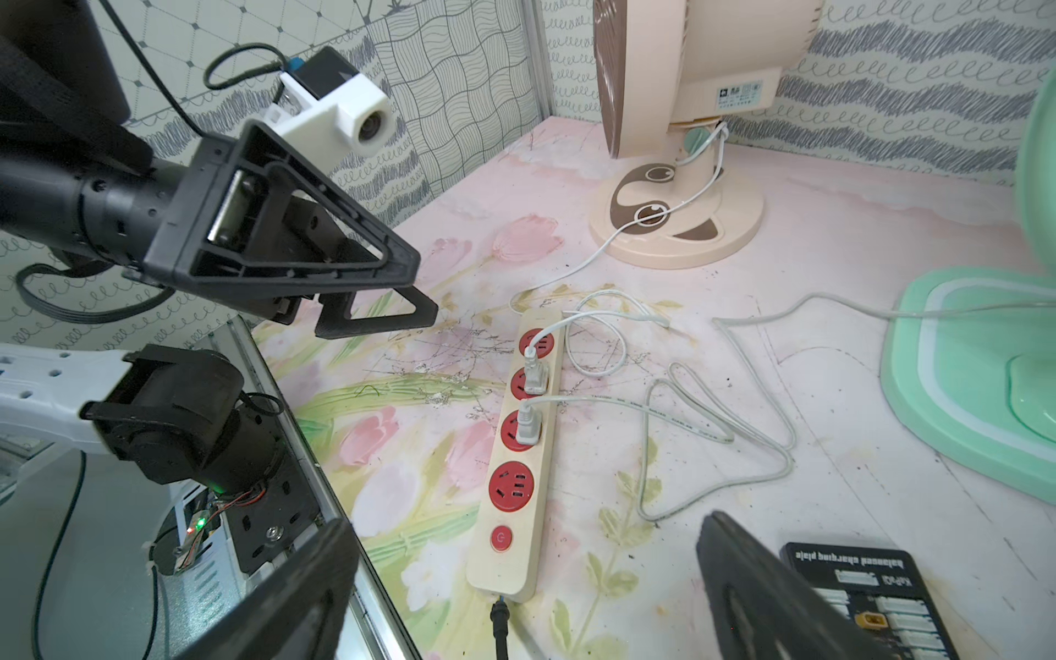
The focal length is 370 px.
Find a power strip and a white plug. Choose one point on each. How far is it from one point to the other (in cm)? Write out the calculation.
Power strip: pixel (507, 532), depth ~ 27.3 cm
White plug: pixel (529, 418), depth ~ 30.4 cm
Difference in the image plane ~ 7.3 cm
Depth difference = 30.4 - 27.3 = 3.1 cm
Distance = sqrt(difference in the image plane**2 + depth difference**2) = sqrt(7.3**2 + 3.1**2) = 7.9 cm
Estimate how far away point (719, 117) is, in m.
0.400
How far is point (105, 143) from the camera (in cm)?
16.7
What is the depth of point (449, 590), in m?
0.285
